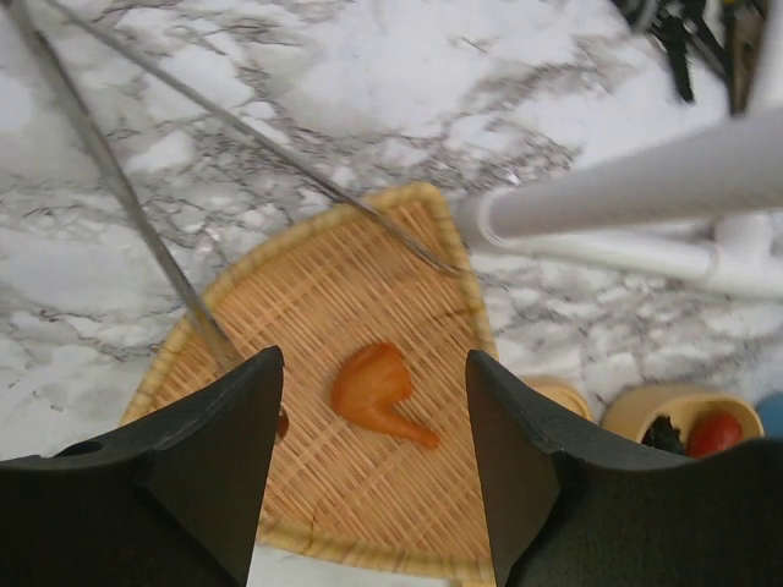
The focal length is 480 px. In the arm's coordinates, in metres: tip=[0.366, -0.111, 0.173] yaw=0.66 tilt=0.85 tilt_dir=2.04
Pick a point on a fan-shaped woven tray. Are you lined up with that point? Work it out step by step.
Fan-shaped woven tray: at (360, 498)
Where the gripper would land, going straight down: (333, 320)
Offset right in the picture ≈ 0.016 m
Offset up in the picture ≈ -0.111 m
Picture right, in the arm's axes = (cos(yaw), sin(yaw)) = (cos(0.66), sin(0.66)) = (0.790, 0.613)
Picture up, in the arm's axes = (-sin(yaw), cos(yaw)) = (-0.613, 0.790)
Move = offset right · picture right + offset up · picture up = 0.016 · (0.790, 0.613) + (-0.111) · (-0.613, 0.790) = (0.081, -0.078) m
Target = tip + move = (0.366, -0.111) + (0.081, -0.078) = (0.447, -0.189) m
Length of the move = √(0.081² + (-0.078)²) = 0.112 m
Lined up (within 0.02 m)? 0.112 ≥ 0.02, so no
